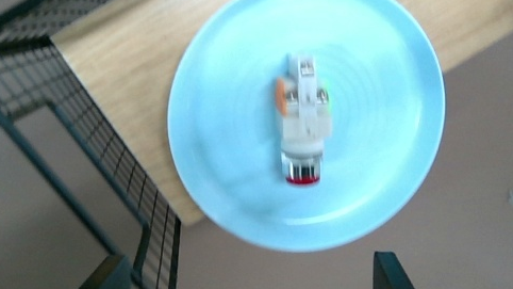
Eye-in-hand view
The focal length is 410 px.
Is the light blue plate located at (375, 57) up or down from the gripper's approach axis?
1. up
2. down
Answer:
1. up
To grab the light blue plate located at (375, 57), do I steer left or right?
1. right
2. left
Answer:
1. right
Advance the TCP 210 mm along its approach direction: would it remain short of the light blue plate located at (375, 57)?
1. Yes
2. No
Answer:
2. No
